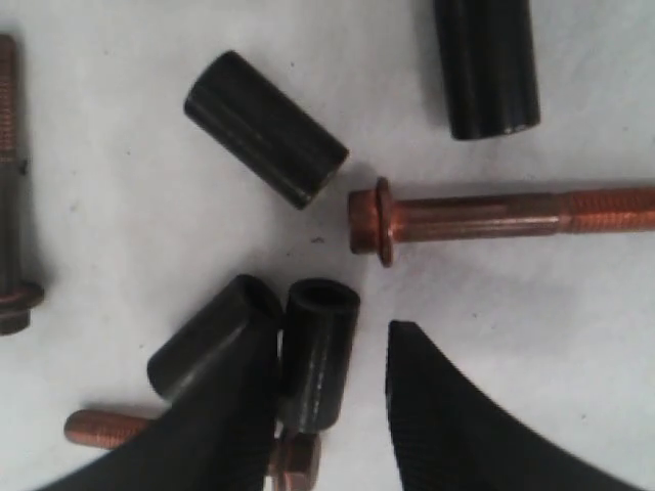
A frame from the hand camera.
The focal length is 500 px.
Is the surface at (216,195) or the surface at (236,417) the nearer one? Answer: surface at (236,417)
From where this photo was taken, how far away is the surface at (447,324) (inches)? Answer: 5
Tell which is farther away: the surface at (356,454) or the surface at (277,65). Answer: surface at (356,454)
